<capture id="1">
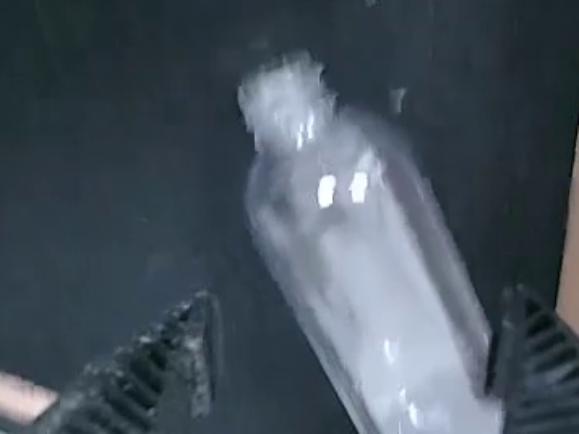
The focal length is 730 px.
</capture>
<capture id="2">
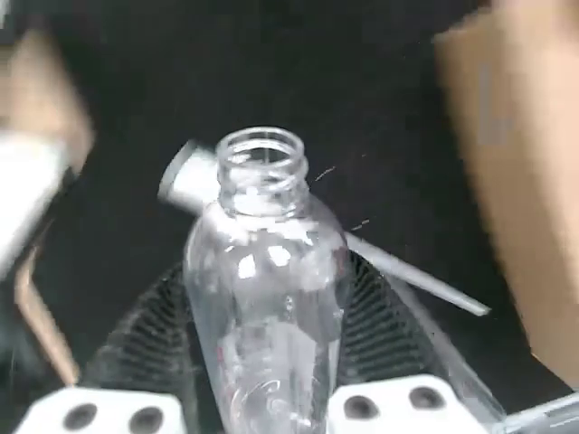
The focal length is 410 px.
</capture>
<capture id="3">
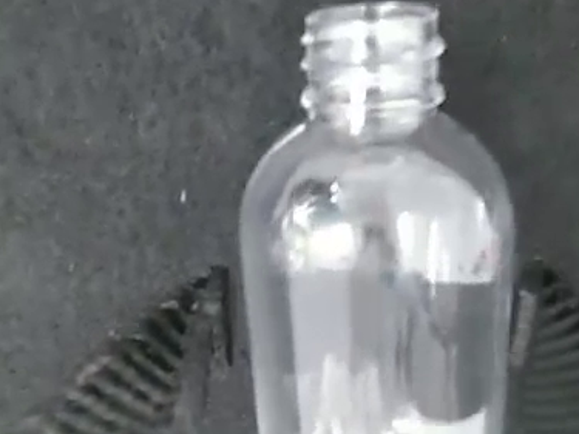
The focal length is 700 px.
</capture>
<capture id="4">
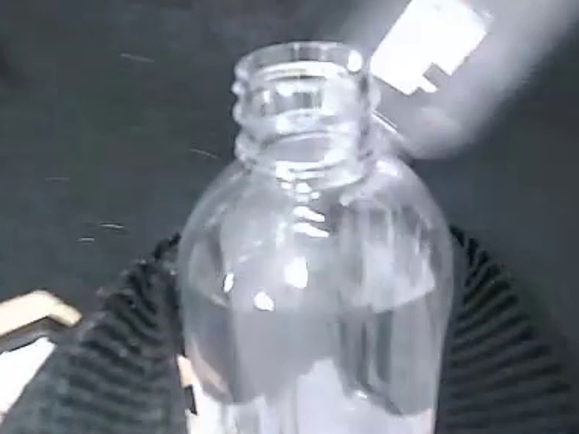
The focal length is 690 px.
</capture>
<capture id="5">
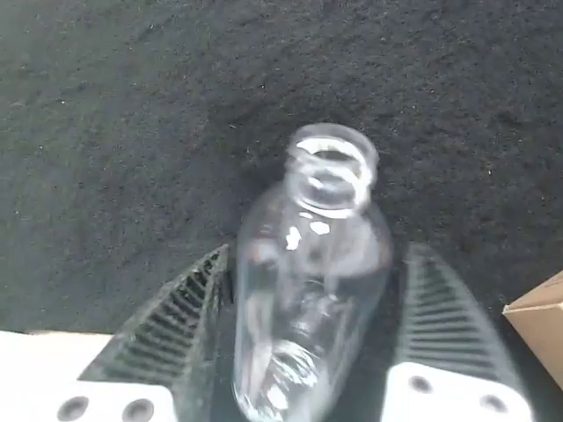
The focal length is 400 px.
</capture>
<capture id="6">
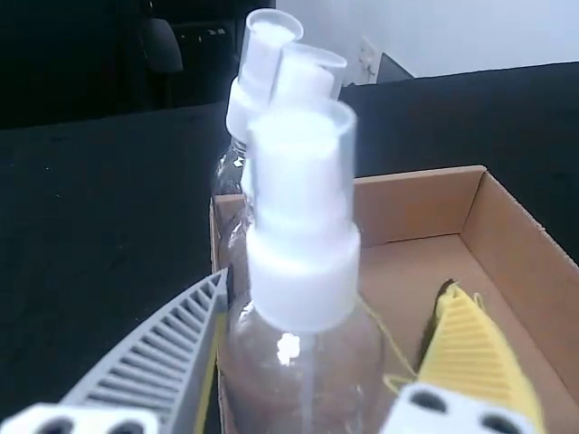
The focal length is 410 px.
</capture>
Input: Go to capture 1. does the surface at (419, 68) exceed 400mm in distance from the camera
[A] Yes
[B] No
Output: [B]
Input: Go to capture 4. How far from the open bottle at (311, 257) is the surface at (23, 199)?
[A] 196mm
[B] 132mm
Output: [B]
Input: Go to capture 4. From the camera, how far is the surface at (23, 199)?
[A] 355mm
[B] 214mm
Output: [B]
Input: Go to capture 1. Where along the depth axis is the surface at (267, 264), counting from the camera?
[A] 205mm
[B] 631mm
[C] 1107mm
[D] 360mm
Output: [A]
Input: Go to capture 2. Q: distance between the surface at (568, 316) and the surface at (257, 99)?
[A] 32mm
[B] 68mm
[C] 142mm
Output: [C]
